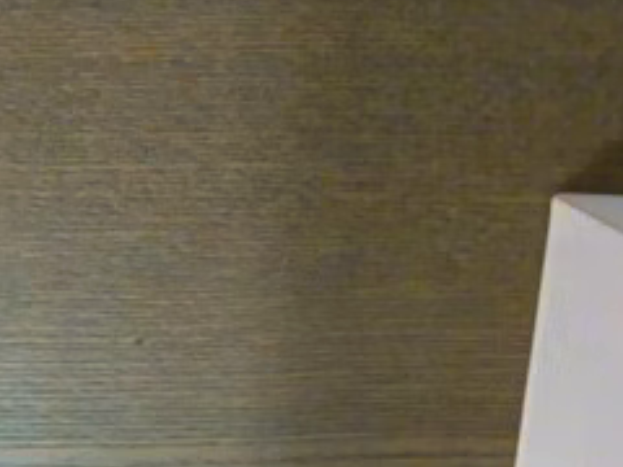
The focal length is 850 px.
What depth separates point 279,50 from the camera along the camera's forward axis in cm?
22.1

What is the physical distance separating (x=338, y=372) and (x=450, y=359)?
3.0cm

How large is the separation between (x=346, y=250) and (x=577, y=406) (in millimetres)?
70

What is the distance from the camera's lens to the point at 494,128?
224mm

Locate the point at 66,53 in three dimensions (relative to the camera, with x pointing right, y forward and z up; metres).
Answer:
(-0.066, 0.222, 0.049)

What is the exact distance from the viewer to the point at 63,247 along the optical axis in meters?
0.23

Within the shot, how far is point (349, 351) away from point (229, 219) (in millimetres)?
49

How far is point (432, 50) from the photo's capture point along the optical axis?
22.0cm

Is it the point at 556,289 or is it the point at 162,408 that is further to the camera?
the point at 162,408

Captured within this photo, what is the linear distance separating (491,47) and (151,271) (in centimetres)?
10.6

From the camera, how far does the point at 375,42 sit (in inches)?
8.67

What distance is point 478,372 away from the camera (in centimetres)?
23.6

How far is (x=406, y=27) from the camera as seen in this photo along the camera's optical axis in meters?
0.22

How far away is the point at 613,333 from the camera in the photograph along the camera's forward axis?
17.5 centimetres

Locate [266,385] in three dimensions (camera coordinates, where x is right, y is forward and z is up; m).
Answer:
(-0.013, 0.238, -0.043)

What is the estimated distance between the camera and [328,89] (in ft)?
0.73

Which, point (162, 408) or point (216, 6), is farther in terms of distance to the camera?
point (162, 408)

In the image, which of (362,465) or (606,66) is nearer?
(606,66)

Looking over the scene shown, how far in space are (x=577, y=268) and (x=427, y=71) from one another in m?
0.06

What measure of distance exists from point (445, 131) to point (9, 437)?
0.15m

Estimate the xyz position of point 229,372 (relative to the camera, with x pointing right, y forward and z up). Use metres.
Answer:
(-0.024, 0.237, -0.039)
